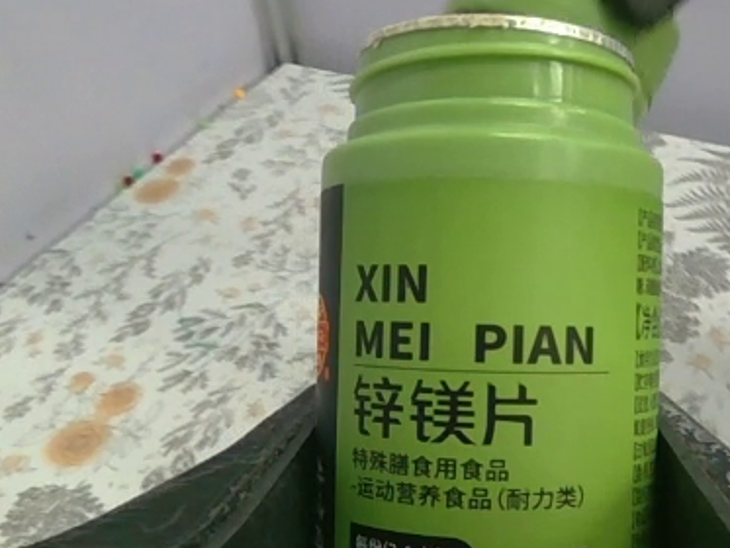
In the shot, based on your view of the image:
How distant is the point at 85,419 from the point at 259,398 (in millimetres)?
119

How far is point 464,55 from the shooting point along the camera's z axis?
4.02 inches

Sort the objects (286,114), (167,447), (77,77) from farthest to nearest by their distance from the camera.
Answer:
(286,114) > (77,77) > (167,447)

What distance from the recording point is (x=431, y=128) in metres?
0.103

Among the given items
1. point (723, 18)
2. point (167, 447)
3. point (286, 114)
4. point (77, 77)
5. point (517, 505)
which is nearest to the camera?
point (517, 505)

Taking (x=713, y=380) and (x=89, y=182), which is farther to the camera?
(x=89, y=182)

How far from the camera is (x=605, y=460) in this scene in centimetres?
9.9

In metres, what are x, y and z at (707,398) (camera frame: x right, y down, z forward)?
(0.229, 0.083, 0.534)

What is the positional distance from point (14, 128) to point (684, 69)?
59.2 cm

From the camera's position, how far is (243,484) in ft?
0.328

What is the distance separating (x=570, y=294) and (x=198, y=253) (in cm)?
65.9

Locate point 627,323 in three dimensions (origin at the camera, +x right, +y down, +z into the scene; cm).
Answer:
(3.3, 0.6, 10.2)

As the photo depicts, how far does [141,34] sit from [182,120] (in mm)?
104

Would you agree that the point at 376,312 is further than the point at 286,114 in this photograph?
No

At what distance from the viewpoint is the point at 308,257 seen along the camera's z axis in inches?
28.03

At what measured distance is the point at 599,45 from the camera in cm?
10.4

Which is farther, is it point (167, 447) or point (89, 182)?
point (89, 182)

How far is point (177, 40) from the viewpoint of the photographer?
2.904ft

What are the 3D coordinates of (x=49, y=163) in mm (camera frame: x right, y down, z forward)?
(-270, -96, 787)

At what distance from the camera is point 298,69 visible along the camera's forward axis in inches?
38.19

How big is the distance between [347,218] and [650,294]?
40mm

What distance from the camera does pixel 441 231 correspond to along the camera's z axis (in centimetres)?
10.0

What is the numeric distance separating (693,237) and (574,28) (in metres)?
0.604
